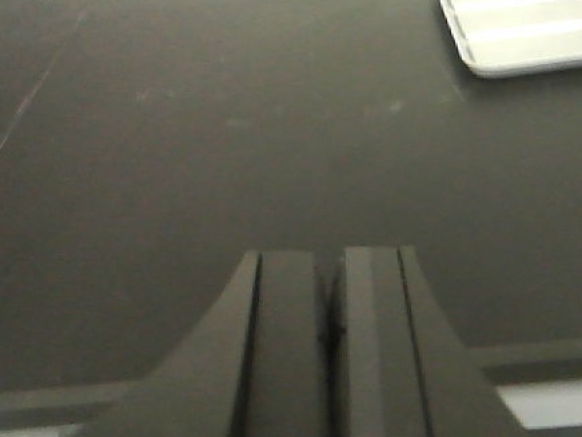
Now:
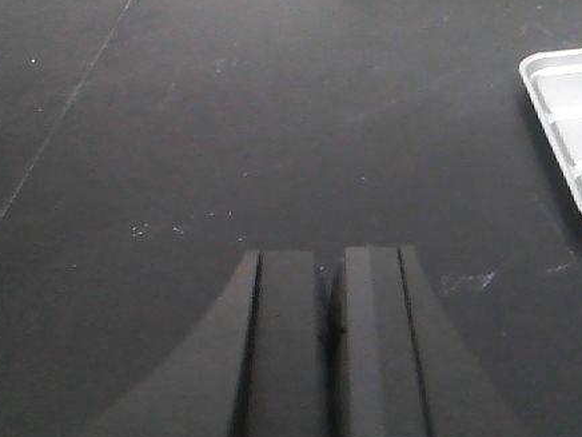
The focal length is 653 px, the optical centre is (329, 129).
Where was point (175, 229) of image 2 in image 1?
[168, 94]
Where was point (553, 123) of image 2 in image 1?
[454, 15]
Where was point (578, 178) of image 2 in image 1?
[467, 45]
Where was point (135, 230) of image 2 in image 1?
[137, 97]
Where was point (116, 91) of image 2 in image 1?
[115, 13]
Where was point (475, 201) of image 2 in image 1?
[393, 65]
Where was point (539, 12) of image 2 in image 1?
out of view
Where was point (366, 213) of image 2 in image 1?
[312, 77]
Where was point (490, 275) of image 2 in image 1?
[398, 105]
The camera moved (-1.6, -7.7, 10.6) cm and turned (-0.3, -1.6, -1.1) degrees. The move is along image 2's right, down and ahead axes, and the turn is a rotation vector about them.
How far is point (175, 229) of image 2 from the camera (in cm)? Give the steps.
Same point in image 1: (168, 94)
Lens distortion: small
With the camera's turn undone = (168, 94) rotated by (0.3, 1.6, 1.1) degrees = (188, 88)
Shift in y = 88 - 229 = -141 px
Pixels from centre = 88 - 129 = -41 px
Depth = (focal length * move down - pixels from centre * move ahead) / shift = (653 * (-7.7) - (-41) * 10.6) / (-141) = (-5028.1 - (-434.6)) / (-141) = -4593.5 / (-141) = 32.6 cm
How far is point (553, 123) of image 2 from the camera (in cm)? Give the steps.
Same point in image 1: (454, 15)
Lens distortion: small
With the camera's turn undone = (454, 15) rotated by (0.3, 1.6, 1.1) degrees = (475, 13)
Shift in y = 13 - 123 = -110 px
Pixels from centre = 13 - 129 = -116 px
Depth = (focal length * move down - pixels from centre * move ahead) / shift = (653 * (-7.7) - (-116) * 10.6) / (-110) = (-5028.1 - (-1229.6)) / (-110) = -3798.5 / (-110) = 34.5 cm
